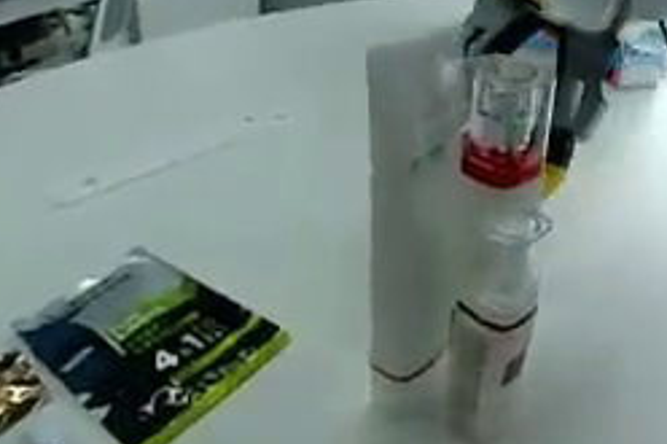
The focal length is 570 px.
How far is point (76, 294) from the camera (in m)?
0.38
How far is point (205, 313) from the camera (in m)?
0.36
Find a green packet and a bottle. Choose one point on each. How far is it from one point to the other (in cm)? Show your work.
Green packet: pixel (146, 343), depth ≈ 33.5 cm
Bottle: pixel (493, 318), depth ≈ 22.1 cm
Offset in the image plane ≈ 18.1 cm
Depth offset = 33.5 − 22.1 = 11.4 cm
Straight-line distance = √(offset in the image plane² + depth offset²) = √(18.1² + 11.4²) = 21.4 cm
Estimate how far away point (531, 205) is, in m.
0.25
